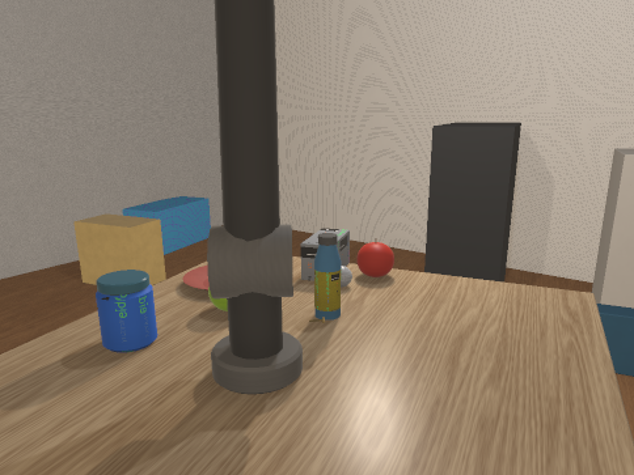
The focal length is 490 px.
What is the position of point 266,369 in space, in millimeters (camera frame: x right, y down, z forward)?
(-59, 154, 568)

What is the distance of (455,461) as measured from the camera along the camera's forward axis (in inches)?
18.19

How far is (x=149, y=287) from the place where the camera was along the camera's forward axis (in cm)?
69.3

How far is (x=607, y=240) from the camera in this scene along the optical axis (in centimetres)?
257.2

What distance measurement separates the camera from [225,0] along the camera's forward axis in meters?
0.535

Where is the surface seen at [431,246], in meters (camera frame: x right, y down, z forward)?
(0.601, 0.050, 2.594)

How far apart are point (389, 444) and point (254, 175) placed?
31.6 cm

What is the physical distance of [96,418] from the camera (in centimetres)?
53.2

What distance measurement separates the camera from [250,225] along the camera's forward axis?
0.554 metres

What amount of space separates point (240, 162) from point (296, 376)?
0.265 metres

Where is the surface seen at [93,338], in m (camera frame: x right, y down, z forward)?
(-0.330, 0.149, 0.723)

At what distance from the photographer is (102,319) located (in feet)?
2.189

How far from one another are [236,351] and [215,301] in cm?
21.3

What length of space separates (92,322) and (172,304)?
13.0 centimetres

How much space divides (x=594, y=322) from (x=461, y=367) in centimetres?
28.0

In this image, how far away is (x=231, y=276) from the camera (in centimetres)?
54.9

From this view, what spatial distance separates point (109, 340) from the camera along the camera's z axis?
671 millimetres
